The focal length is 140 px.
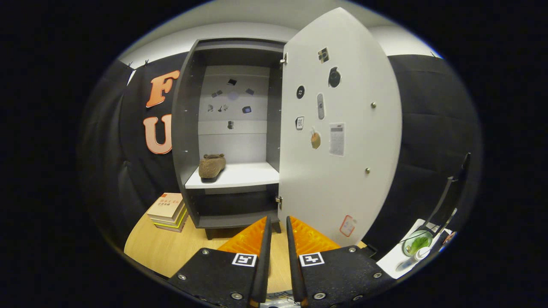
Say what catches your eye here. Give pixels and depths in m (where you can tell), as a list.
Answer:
- grey shoe cabinet (188, 128): 0.429 m
- green bowl (417, 242)
- dark stand (445, 200)
- wooden table (159, 250)
- small white table (396, 261)
- brown shoe (212, 165): 0.401 m

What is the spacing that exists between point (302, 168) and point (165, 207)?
0.646m

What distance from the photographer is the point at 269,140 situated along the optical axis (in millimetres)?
655

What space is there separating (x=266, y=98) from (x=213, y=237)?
0.799 m

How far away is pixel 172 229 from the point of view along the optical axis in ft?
1.375

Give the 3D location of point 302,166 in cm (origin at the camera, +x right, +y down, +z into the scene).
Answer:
(5.6, 1.9, 32.6)

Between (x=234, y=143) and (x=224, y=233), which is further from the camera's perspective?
(x=234, y=143)

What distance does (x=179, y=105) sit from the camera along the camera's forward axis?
1.042 ft

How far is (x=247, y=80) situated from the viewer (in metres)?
0.601

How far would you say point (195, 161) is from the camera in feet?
1.747

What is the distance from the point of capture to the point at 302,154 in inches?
12.69

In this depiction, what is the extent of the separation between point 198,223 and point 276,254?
1.056 feet

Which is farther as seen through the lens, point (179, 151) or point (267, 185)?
point (267, 185)

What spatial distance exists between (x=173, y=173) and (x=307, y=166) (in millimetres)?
842

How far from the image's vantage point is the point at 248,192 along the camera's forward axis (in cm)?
68.8

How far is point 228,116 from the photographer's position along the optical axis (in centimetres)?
61.6

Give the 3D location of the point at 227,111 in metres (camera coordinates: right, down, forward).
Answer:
(-0.243, -0.265, 0.609)

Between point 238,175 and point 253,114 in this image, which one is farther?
point 253,114
